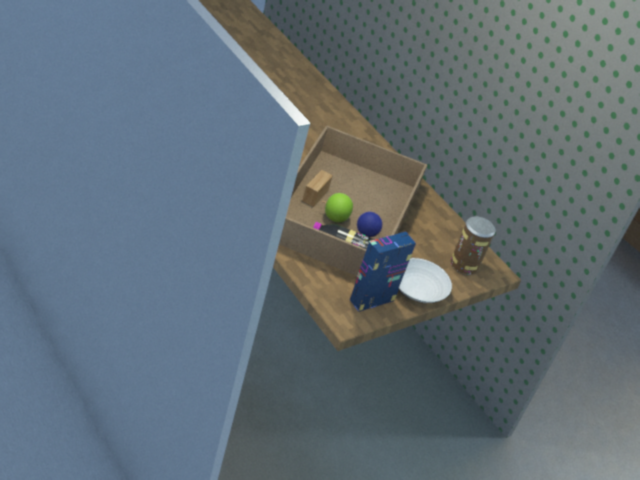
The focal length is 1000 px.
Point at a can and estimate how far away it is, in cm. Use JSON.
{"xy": [472, 245], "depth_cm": 216.5}
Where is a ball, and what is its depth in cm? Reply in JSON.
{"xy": [369, 224], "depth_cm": 215.7}
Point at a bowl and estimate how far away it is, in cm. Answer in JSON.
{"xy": [425, 281], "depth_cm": 217.2}
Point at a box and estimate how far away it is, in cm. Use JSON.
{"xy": [382, 271], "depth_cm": 200.4}
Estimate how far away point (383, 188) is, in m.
2.39
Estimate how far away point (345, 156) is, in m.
2.43
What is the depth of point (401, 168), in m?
2.40
